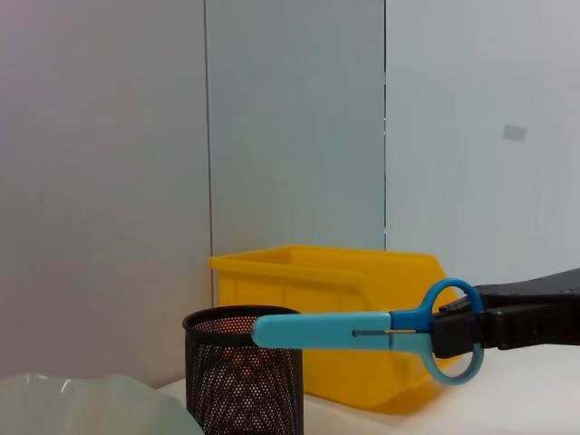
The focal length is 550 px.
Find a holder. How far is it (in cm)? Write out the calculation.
Pixel: (243, 372)
Endpoints: (186, 370), (302, 370)
Size in the image = 302 - 186 = 116 px
Actual size: about 7.5 cm
Distance = focal length * actual size / size in the image = 550 * 7.5 / 116 = 35.6 cm
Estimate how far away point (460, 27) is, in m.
0.81
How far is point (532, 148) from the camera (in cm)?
77.8
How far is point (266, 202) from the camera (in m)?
0.66
